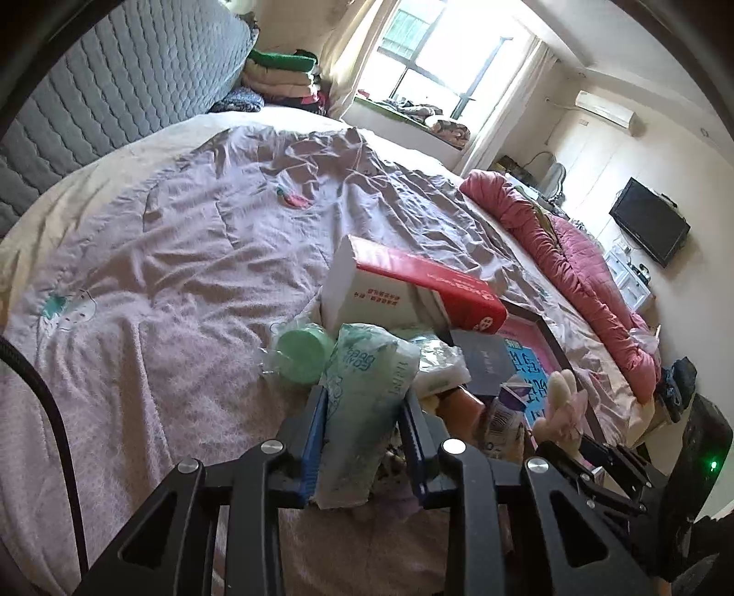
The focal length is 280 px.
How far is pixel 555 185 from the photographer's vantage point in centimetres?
241.1

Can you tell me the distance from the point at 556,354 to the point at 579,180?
300.3cm

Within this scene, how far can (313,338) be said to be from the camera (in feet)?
0.61

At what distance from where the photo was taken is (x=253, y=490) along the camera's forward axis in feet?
0.18

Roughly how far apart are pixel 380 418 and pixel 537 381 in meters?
0.35

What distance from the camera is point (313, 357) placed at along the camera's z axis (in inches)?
7.34

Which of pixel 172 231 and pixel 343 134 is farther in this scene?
pixel 343 134

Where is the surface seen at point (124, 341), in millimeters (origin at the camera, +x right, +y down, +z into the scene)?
(-175, 15, 150)

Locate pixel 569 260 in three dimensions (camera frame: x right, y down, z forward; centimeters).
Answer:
(82.8, -24.4, 89.6)

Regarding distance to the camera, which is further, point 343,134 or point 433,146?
point 433,146

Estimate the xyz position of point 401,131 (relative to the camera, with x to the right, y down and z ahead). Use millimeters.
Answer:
(395, -1991, 2459)

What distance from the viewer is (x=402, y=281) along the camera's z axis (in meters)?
0.23

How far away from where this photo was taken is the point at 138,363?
14.6 cm

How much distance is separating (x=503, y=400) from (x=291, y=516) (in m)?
0.17

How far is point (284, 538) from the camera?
0.396 ft

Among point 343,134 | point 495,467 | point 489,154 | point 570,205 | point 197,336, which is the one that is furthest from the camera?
point 489,154

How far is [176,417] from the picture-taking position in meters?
0.14

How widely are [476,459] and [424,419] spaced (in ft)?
0.08

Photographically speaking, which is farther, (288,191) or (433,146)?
(433,146)

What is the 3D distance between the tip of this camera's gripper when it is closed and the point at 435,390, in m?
0.07

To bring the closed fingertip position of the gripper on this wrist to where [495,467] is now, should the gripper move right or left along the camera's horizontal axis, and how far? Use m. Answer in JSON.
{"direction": "right", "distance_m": 0.038}

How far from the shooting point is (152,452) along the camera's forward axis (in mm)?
119

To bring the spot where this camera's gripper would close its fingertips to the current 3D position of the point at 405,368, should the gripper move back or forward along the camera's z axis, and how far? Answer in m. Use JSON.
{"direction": "back", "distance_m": 0.023}

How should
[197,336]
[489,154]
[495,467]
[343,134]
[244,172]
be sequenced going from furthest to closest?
[489,154], [343,134], [244,172], [197,336], [495,467]

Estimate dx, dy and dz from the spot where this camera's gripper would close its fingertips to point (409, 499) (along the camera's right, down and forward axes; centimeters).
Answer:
(2.7, 7.0, 1.0)

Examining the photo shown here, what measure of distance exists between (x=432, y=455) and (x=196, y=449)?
14.1 centimetres

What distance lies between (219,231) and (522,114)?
11.869 feet
